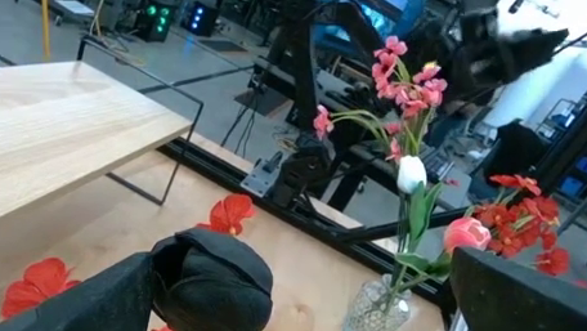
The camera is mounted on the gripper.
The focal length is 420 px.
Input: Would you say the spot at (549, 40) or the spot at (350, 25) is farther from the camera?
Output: spot at (350, 25)
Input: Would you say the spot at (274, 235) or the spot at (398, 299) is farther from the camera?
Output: spot at (274, 235)
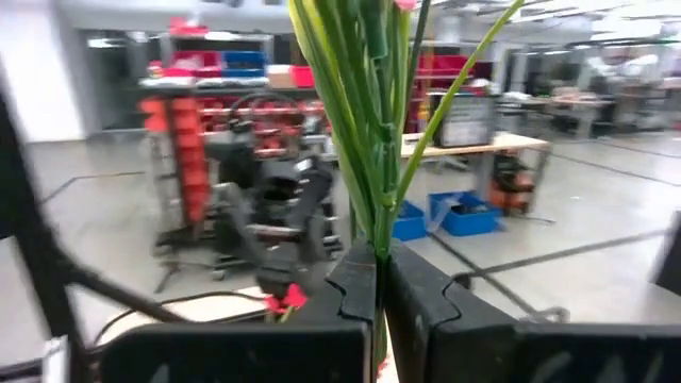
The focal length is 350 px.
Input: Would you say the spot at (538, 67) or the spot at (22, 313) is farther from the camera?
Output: spot at (538, 67)
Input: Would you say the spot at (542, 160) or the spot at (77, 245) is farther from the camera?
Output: spot at (542, 160)
